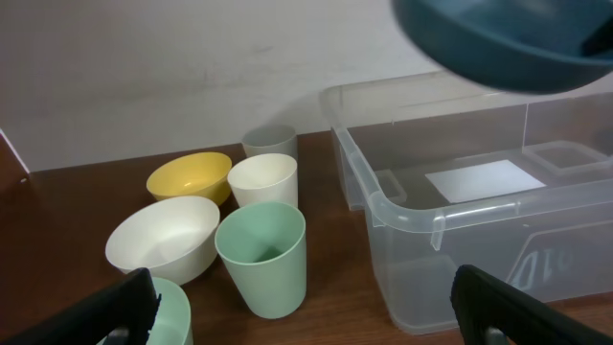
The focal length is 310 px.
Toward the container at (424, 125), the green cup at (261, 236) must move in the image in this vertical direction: up.
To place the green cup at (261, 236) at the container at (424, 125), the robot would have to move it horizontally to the right in the image.
